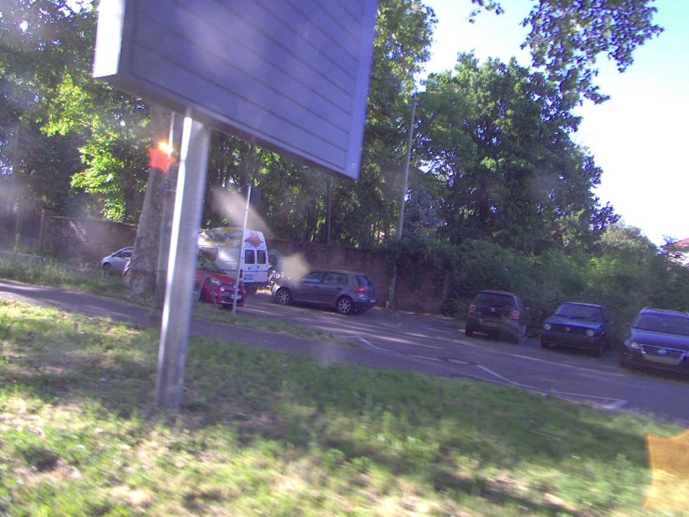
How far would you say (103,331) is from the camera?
7.10 metres

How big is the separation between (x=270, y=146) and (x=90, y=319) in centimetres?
540

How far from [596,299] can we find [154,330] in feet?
52.6

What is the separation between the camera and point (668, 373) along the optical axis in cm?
1183

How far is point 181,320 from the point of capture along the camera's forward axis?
4.21 metres

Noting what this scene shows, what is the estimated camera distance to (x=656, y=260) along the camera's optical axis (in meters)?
19.8

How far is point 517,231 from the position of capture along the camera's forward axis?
126ft

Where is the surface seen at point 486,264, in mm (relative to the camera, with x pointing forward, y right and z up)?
(23049, 6833, -309)

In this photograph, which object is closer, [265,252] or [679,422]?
[679,422]

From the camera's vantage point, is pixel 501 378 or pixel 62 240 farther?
pixel 62 240

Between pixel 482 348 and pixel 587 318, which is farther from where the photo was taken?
pixel 587 318

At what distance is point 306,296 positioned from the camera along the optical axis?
17876 mm

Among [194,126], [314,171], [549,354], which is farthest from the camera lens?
[549,354]

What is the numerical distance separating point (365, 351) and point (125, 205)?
26236mm

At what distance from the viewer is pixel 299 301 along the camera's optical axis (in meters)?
18.0

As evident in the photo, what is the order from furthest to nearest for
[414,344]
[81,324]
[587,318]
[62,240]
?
[62,240], [587,318], [414,344], [81,324]

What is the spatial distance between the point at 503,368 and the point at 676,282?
1340 centimetres

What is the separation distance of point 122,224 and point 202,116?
29830 mm

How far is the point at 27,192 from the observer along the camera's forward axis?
4305 centimetres

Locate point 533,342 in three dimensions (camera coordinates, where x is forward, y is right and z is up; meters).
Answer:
(15.40, 6.11, -2.59)

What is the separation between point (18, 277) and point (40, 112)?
48.4ft

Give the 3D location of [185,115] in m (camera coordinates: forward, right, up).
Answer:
(3.95, -1.28, 1.11)

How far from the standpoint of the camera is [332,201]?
3482 cm
